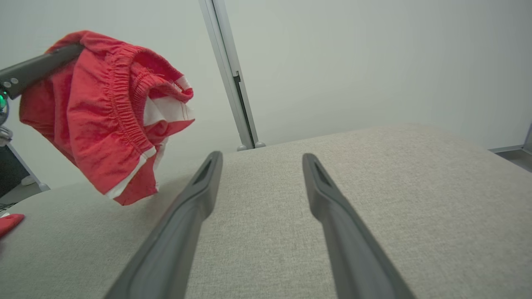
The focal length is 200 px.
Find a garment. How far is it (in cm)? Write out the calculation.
Location: (106, 108)
Edge pixels: (76, 166), (143, 48)
Size in pixels = √((143 - 76)² + (166 - 48)²) = 136 px
Actual size ≈ 13.4 cm
Depth = focal length × actual size / size in pixels = 200 × 13.4 / 136 = 19.7 cm
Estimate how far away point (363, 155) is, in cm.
33.2
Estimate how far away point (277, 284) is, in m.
0.183
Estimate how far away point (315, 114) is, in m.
0.684
